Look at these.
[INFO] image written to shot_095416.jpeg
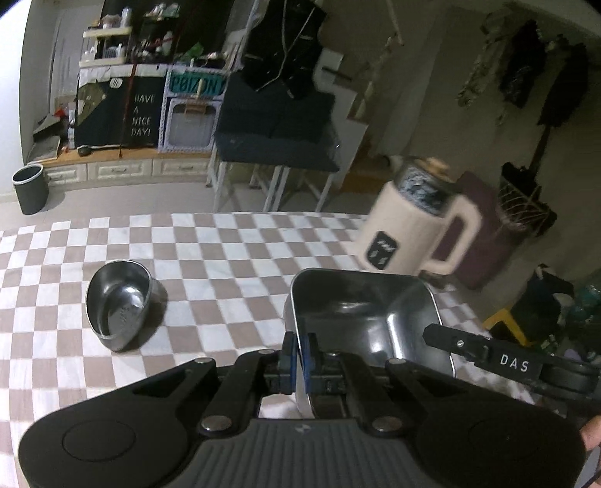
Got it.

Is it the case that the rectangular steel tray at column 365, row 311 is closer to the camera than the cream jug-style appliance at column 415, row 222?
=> yep
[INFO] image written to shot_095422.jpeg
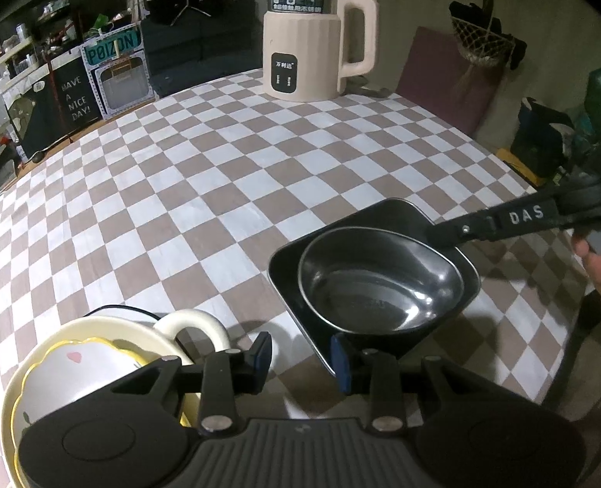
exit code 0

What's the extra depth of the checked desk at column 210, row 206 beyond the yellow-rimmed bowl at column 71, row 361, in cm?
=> 15.2 cm farther.
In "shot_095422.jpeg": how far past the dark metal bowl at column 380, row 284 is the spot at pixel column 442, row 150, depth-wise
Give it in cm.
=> About 16.8 cm.
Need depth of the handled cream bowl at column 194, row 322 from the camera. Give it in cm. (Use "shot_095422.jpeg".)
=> About 14.1 cm from the camera.
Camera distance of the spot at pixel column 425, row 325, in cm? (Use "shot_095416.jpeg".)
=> 20.6 cm or so.
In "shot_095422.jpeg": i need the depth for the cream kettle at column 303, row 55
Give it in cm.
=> Approximately 37.5 cm.
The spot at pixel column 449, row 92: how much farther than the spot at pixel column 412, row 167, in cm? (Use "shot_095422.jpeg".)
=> About 138.8 cm.
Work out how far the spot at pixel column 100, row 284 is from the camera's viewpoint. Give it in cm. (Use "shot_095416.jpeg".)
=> Its depth is about 30.0 cm.
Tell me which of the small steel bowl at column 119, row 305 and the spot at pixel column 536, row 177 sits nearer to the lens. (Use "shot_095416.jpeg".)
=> The closer one is the small steel bowl at column 119, row 305.
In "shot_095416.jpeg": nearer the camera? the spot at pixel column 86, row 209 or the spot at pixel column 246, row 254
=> Pretty sure it's the spot at pixel column 246, row 254.
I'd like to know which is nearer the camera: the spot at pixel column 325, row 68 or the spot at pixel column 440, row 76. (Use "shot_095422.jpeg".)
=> The spot at pixel column 325, row 68 sits closer.
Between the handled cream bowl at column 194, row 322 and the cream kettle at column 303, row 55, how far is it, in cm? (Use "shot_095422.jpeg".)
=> Approximately 40.9 cm.
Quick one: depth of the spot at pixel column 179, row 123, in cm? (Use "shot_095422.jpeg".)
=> The camera is 40.0 cm from the spot at pixel column 179, row 123.
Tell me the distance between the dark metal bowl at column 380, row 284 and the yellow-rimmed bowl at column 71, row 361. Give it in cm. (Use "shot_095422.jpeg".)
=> Roughly 22.7 cm in a straight line.
